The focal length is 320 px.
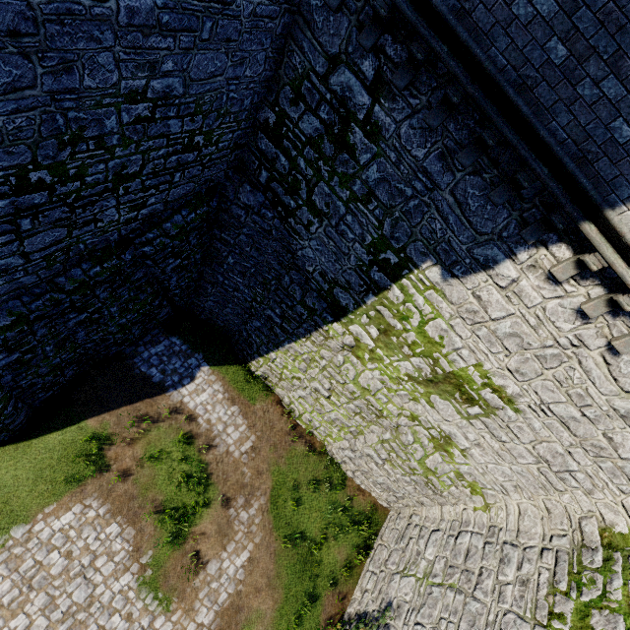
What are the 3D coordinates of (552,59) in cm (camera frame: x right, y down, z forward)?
(351, -377, 464)

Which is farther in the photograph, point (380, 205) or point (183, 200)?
point (183, 200)

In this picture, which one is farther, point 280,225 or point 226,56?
point 280,225

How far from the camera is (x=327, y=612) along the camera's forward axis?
492 inches

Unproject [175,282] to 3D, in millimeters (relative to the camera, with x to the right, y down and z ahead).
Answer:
(-5165, -1223, 11680)

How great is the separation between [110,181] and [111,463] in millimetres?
9809

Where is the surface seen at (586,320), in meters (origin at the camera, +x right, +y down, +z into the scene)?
(5.79, 0.12, 6.73)

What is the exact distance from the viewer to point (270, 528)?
12734mm

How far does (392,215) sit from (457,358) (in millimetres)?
4583

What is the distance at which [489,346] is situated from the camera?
330 inches

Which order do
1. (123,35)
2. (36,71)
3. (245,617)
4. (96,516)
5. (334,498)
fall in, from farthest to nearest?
(334,498) → (245,617) → (96,516) → (123,35) → (36,71)

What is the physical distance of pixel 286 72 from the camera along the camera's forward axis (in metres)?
7.52

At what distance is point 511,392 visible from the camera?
878 cm

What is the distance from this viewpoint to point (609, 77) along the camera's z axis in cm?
443

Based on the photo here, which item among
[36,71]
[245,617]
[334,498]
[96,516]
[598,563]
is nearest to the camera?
[36,71]

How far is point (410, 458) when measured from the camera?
493 inches

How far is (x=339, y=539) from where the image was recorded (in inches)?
545

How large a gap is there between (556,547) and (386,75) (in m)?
13.6

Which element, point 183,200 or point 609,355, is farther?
point 183,200

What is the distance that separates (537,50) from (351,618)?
17.8 meters

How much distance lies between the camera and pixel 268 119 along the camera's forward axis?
8516mm

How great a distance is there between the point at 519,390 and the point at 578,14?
7.77 metres

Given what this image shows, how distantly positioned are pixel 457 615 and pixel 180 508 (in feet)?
32.4
